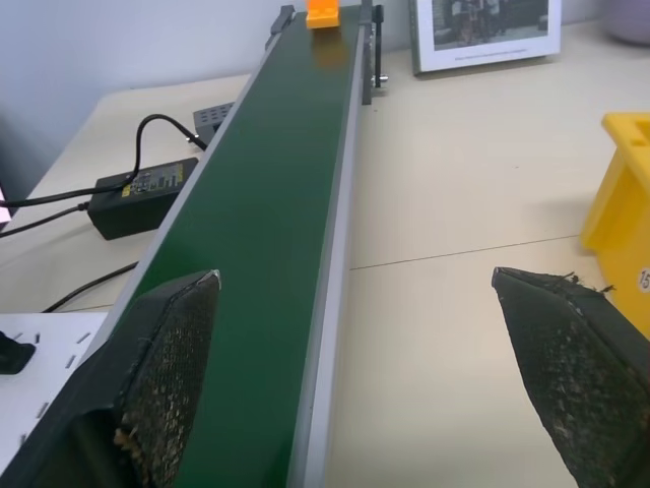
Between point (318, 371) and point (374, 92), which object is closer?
point (318, 371)

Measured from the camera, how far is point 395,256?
269 mm

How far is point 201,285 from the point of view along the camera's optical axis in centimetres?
9.0

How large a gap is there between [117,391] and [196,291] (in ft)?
0.102

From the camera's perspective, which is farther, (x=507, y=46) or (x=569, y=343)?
(x=507, y=46)

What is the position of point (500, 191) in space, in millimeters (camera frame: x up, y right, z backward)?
(42, 136, -309)

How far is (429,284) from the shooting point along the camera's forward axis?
0.248 metres

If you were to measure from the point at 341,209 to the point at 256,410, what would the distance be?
10.5 centimetres

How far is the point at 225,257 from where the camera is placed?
0.182 meters

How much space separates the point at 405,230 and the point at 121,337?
0.242 metres

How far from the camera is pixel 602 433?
6.4cm

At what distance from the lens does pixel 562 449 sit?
0.075m

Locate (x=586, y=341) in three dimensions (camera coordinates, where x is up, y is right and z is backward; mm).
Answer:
(-16, 44, -67)

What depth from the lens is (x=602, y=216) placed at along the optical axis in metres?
0.223

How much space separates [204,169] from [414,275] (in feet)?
0.483

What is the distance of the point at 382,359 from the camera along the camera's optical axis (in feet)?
0.697

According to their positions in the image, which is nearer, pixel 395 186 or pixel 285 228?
pixel 285 228

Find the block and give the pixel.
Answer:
(326, 13)
